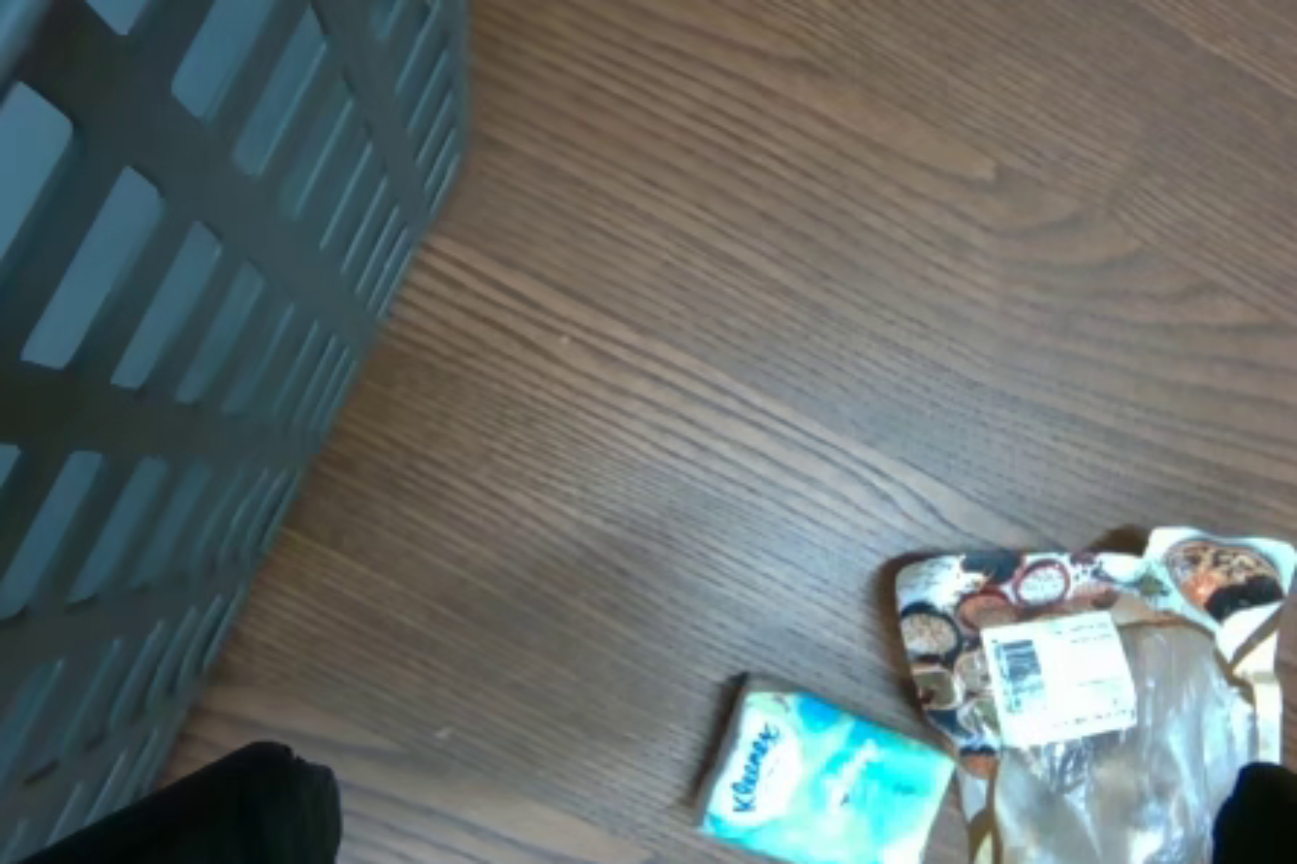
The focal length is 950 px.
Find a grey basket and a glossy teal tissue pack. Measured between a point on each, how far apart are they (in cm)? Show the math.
Grey basket: at (152, 117), depth ≈ 12.5 cm
Glossy teal tissue pack: at (824, 786), depth ≈ 30.9 cm
Difference in the image plane ≈ 18.2 cm
Depth difference = 30.9 - 12.5 = 18.4 cm
Distance = √(difference in the image plane² + depth difference²) = √(18.2² + 18.4²) = 25.9 cm
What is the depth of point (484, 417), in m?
0.33
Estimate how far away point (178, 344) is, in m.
0.17
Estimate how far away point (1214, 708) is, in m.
0.34
